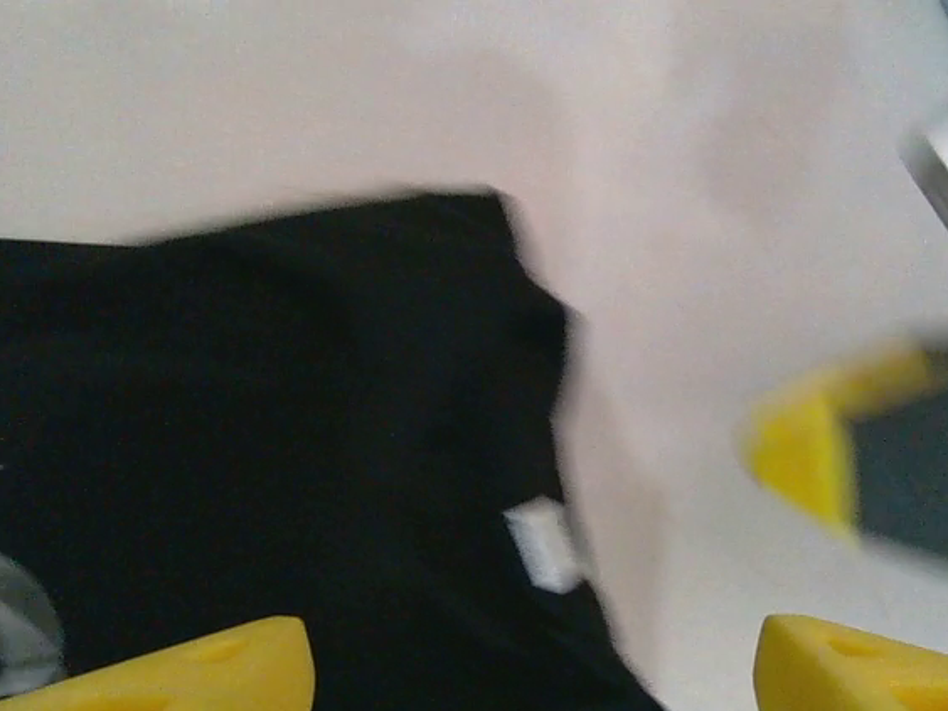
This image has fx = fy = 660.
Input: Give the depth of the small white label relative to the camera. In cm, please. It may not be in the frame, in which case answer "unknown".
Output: 22.2
